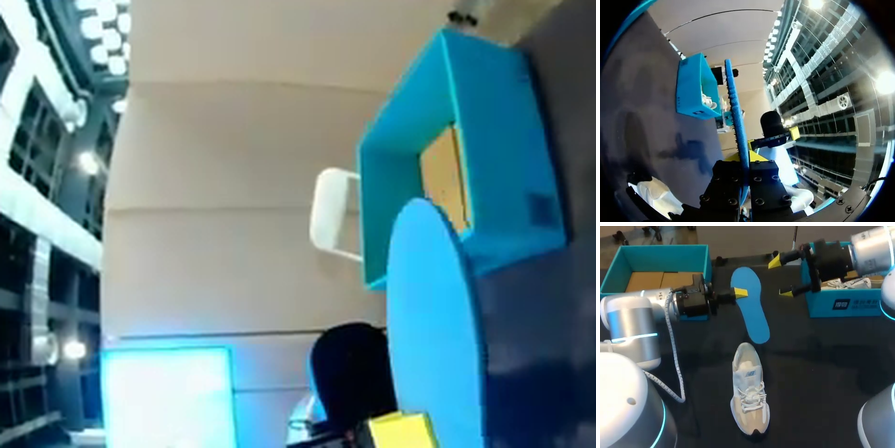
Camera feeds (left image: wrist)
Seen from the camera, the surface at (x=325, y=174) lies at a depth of six feet.
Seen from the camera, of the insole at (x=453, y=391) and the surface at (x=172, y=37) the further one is the surface at (x=172, y=37).
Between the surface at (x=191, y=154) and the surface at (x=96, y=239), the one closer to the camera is the surface at (x=191, y=154).
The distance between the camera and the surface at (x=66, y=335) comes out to eighteen feet.
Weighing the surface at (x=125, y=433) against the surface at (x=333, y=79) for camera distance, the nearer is the surface at (x=125, y=433).
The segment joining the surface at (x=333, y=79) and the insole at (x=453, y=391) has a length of eight feet.
